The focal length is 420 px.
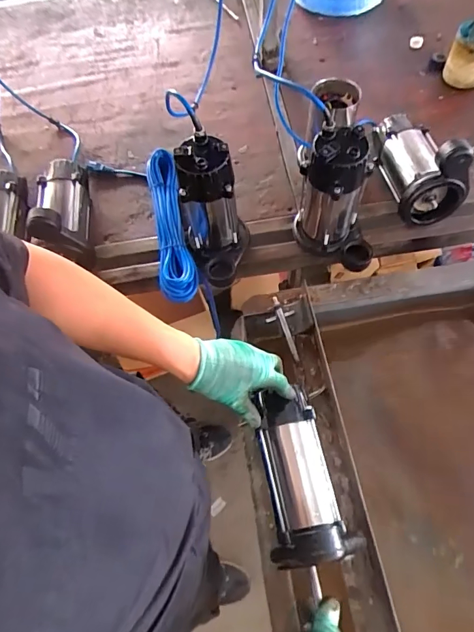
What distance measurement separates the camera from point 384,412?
32.42 inches

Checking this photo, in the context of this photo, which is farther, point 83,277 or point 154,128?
point 154,128

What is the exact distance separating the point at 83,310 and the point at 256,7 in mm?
1165

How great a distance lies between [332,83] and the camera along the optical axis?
800mm

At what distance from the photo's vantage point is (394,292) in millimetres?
776

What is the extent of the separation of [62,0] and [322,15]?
766 millimetres

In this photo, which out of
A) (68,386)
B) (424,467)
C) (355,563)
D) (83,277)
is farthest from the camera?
(424,467)

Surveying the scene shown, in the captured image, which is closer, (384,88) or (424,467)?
(424,467)

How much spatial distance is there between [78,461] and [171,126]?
2.938 ft

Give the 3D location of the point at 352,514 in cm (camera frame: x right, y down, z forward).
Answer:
(16.7, 28.8, 60.8)

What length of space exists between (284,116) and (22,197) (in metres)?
0.604

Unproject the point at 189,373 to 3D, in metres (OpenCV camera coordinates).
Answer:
(-0.059, 0.071, 0.515)

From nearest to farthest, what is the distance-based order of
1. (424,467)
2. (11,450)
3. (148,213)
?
(11,450), (424,467), (148,213)

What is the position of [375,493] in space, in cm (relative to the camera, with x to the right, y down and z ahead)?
(26.0, 33.4, 78.9)

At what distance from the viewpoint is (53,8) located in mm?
1246

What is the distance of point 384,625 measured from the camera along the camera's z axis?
1.841ft

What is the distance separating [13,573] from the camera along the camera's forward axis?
0.710 feet

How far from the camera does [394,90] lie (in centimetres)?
99.7

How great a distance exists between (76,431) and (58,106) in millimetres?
1032

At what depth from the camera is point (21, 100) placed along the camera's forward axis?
100.0 centimetres

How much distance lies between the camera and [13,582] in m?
0.215

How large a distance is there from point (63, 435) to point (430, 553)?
71.6 centimetres

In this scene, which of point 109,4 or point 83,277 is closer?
point 83,277
